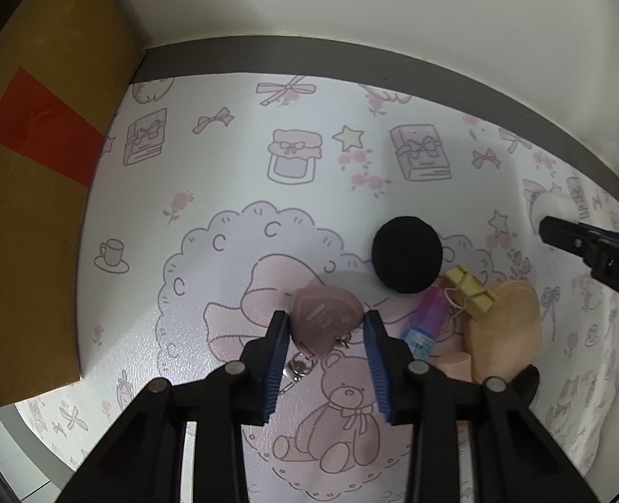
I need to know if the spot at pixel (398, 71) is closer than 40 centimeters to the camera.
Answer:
Yes.
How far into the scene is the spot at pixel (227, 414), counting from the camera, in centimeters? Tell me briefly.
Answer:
It's roughly 5.7 centimeters from the lens.
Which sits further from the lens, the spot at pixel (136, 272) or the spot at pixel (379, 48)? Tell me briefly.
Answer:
The more distant is the spot at pixel (379, 48).
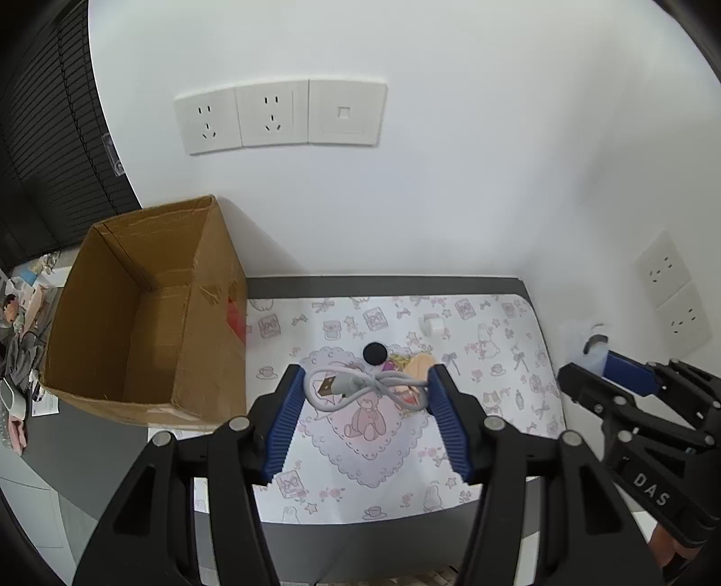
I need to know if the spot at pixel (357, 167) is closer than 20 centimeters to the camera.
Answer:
No.
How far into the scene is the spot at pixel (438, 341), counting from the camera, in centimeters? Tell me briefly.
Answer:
It's roughly 48.5 centimeters from the lens.
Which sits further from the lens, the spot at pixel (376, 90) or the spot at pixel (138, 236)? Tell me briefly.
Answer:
The more distant is the spot at pixel (138, 236).
